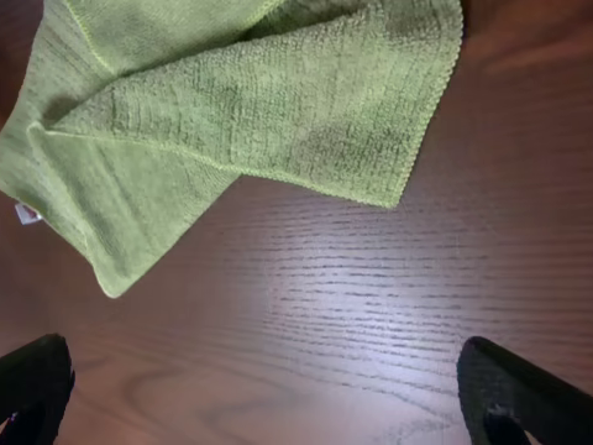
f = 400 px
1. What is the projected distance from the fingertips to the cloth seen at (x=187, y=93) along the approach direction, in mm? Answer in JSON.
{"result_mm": 150}
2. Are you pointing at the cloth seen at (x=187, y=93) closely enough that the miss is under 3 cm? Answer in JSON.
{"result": false}
